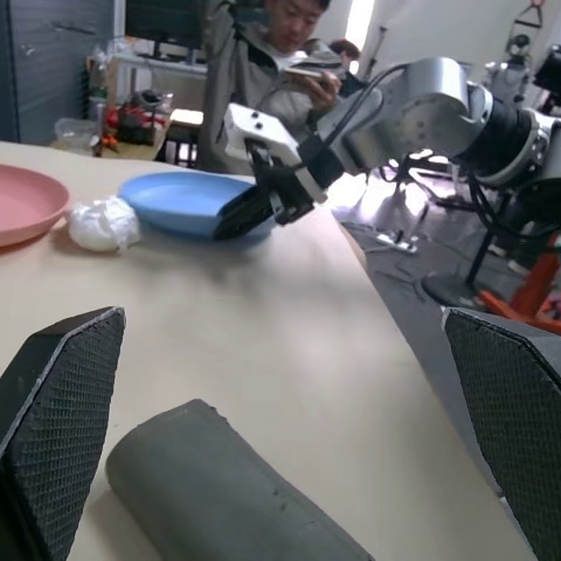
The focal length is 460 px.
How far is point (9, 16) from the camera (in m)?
0.872
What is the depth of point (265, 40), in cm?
126.8
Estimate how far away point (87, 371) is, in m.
0.082
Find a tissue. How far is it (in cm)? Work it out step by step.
Pixel: (103, 224)
Edge pixels: (70, 234), (137, 218)
Size in pixels = √((137 − 70)² + (234 − 218)²) = 69 px
Physical size ≈ 6.2 cm
Distance from the camera = focal length × physical size ÷ size in pixels = 460 × 6.2 ÷ 69 = 41.3 cm
